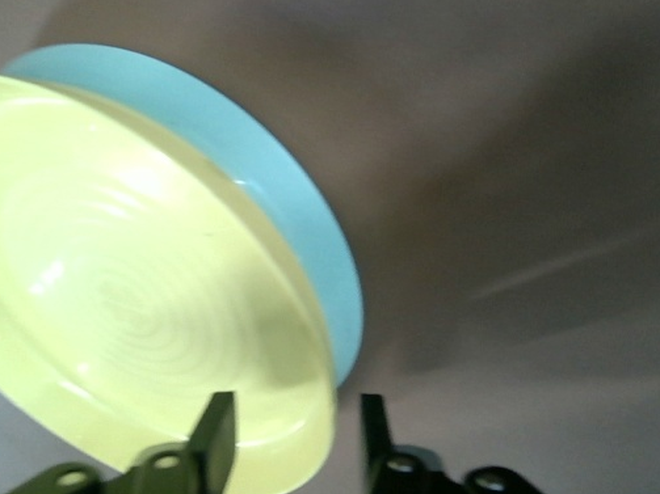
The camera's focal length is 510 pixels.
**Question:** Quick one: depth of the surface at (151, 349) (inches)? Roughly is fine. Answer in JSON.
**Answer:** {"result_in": 8}

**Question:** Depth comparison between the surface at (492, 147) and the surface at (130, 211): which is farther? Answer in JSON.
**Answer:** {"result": "surface at (130, 211)"}

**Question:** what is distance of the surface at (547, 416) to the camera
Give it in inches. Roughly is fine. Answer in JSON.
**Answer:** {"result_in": 7}

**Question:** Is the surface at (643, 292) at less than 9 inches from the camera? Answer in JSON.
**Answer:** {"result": true}

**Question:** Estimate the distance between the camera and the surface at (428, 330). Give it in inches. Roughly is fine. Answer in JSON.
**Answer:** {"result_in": 7}

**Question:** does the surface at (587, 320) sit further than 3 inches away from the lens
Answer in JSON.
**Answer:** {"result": true}

